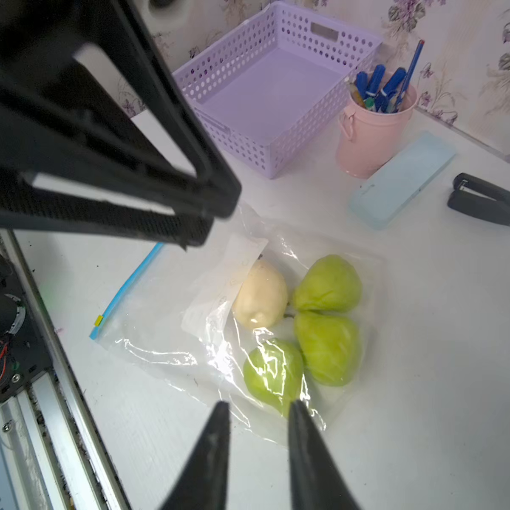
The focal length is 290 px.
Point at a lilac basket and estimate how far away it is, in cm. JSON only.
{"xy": [264, 86], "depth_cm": 60.9}
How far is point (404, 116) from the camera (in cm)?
39.8
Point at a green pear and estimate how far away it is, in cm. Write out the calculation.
Location: (329, 291)
Endpoints: (301, 282), (361, 284)
Size in the image = √((361 - 301)² + (284 - 282)²) = 60 px
Actual size ≈ 7.5 cm
Depth = focal length × actual size / size in the image = 290 × 7.5 / 60 = 36.2 cm
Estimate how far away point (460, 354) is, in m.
0.35
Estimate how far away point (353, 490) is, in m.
0.29
